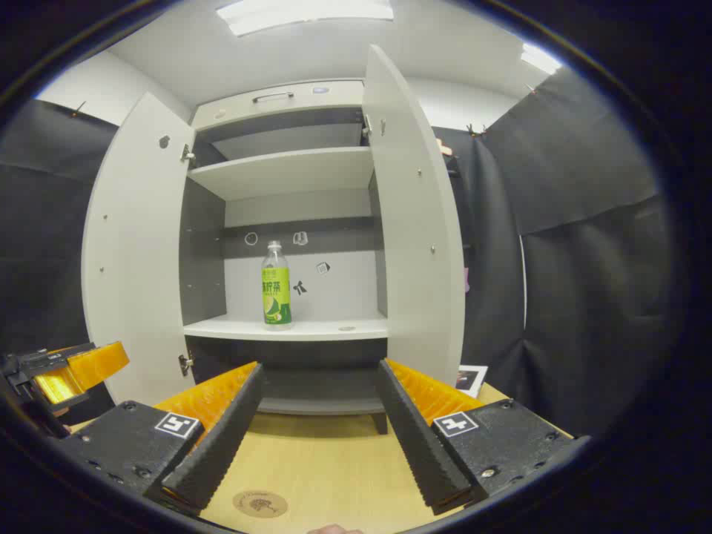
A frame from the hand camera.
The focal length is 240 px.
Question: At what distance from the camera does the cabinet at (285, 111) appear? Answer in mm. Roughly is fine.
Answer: 468 mm

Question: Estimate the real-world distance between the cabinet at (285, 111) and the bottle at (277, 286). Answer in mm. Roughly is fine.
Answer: 507 mm

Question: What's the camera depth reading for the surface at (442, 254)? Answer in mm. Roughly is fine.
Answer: 226 mm

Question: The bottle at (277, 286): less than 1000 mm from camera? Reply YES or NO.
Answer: YES

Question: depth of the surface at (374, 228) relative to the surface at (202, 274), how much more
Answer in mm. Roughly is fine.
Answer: 161 mm

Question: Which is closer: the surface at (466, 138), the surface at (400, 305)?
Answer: the surface at (400, 305)

